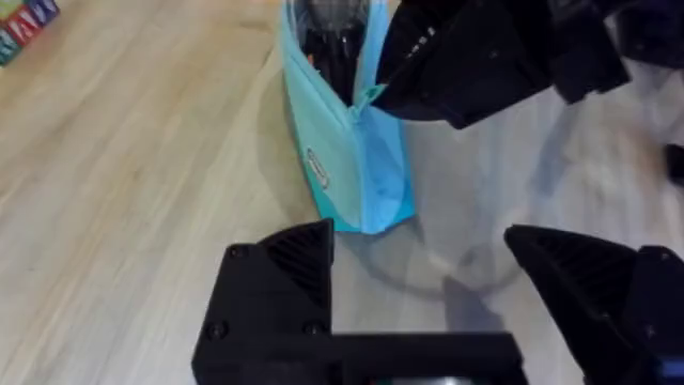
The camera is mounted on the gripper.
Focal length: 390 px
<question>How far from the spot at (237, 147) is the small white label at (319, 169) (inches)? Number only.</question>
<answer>3.6</answer>
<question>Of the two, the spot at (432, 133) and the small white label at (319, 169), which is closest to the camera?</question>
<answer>small white label at (319, 169)</answer>
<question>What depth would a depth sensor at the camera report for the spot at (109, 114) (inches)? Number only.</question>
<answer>14.1</answer>
